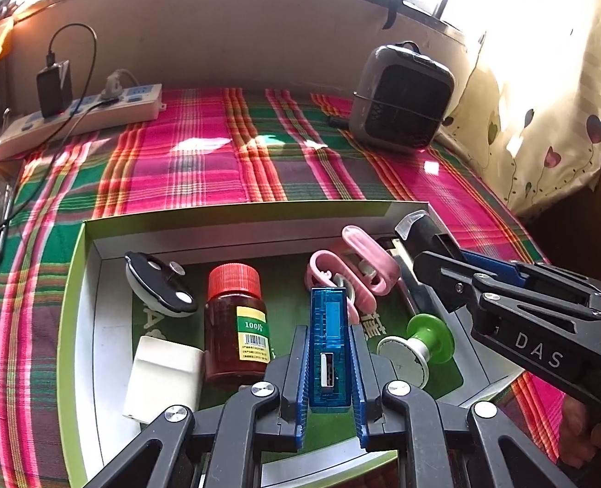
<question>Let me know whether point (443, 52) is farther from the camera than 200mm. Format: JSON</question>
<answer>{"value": true}</answer>
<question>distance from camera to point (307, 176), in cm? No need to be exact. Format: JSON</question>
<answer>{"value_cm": 26}</answer>
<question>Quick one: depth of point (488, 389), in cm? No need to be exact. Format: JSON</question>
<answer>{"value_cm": 14}</answer>
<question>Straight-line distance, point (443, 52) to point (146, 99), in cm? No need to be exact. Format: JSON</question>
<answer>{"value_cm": 54}</answer>
